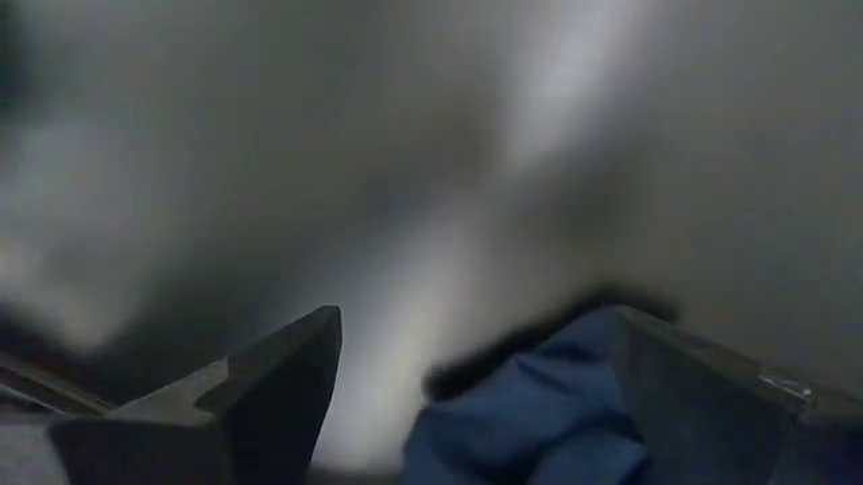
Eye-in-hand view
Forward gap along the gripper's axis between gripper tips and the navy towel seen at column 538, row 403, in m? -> 0.042
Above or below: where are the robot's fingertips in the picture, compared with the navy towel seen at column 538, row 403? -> above
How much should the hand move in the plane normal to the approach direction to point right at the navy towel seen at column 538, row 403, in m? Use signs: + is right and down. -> (0.030, 0.059)
